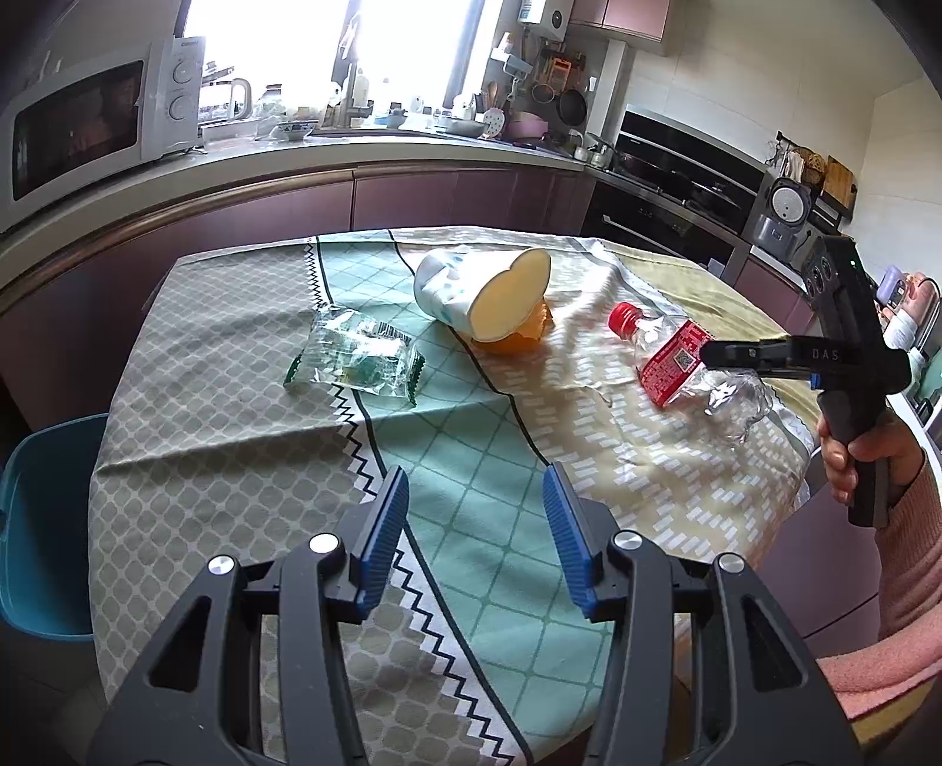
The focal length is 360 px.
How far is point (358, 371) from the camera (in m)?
0.21
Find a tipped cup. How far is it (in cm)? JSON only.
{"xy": [477, 294], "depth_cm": 20.7}
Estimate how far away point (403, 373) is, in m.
0.21
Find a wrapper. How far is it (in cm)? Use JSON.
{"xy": [352, 356], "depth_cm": 20.7}
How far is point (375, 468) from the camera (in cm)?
16.8
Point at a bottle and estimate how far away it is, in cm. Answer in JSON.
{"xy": [689, 366], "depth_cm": 23.4}
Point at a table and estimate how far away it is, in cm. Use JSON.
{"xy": [195, 425], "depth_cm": 15.4}
